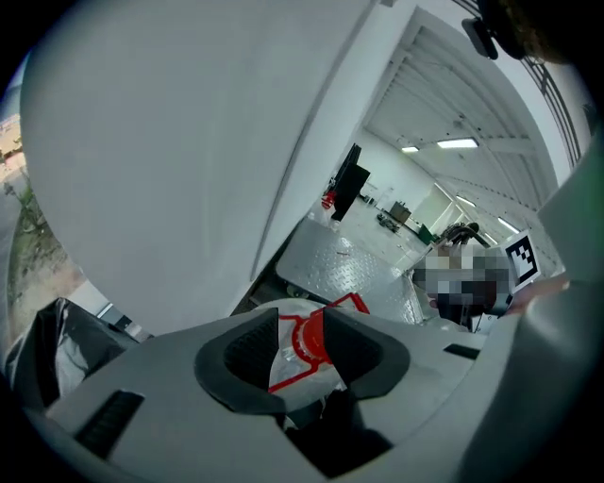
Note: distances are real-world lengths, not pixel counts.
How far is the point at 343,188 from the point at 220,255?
2444 mm

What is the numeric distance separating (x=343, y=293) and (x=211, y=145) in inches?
29.66

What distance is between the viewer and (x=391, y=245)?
3.01 meters

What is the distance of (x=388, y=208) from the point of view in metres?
5.70

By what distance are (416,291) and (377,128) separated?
586.8 cm

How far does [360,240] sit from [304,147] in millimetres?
2413

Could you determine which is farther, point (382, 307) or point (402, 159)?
point (402, 159)

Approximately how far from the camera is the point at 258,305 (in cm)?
63.2

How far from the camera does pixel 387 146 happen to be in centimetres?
444.7

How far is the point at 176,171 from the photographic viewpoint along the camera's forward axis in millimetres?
84

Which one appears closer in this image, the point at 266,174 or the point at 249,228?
the point at 266,174

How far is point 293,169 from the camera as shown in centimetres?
32.7

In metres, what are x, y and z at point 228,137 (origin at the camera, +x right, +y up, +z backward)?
(-0.070, 0.103, -0.114)

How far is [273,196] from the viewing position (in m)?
0.34

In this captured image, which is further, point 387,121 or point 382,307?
point 387,121

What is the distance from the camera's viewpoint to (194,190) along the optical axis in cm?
11.4

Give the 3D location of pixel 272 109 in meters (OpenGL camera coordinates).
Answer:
(-0.035, 0.169, -0.142)

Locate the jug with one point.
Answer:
(299, 341)
